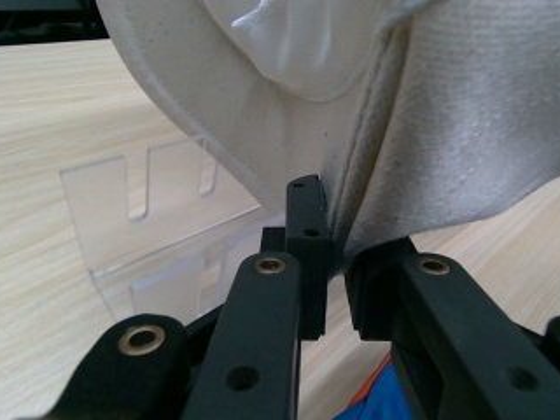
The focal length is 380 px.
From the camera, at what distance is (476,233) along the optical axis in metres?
0.273

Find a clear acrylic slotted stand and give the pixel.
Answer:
(153, 217)

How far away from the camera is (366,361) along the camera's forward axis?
18.7 centimetres

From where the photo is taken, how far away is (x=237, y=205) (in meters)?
0.240

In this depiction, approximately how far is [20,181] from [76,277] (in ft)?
0.286

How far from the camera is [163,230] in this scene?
21.2 centimetres

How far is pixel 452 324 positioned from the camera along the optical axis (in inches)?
2.31

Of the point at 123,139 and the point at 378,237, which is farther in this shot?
the point at 123,139

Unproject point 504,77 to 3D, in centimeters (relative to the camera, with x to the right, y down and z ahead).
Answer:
(3.8, -2.2, 6.1)

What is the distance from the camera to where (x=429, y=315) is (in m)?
0.063

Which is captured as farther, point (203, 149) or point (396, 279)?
point (203, 149)

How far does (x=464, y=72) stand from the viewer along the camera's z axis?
0.060m

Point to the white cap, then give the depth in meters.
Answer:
(503, 112), 0.066 meters

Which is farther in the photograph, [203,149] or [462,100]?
[203,149]

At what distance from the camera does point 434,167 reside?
0.072 metres

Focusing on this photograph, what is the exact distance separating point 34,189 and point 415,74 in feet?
0.806

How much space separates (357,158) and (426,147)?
0.046 feet

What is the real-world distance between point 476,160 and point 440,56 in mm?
24

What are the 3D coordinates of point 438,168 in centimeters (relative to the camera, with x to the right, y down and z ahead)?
(3.1, -0.8, 7.2)
